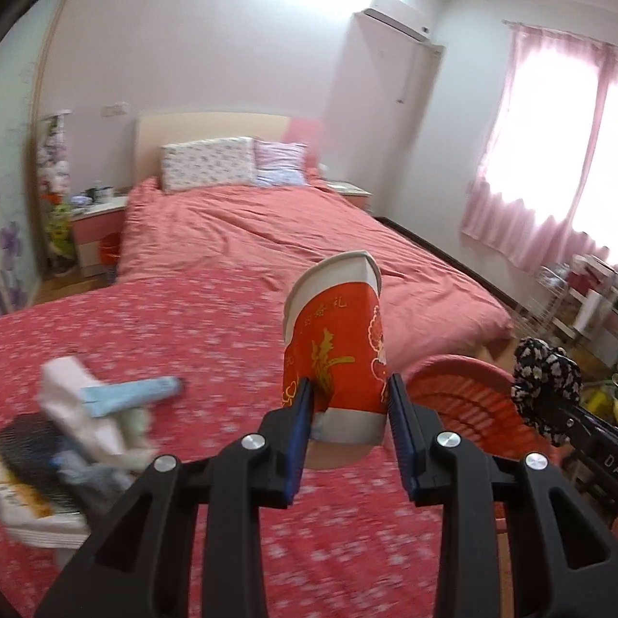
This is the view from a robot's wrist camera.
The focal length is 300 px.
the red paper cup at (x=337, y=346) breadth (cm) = 4
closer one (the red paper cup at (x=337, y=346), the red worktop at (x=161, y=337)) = red paper cup
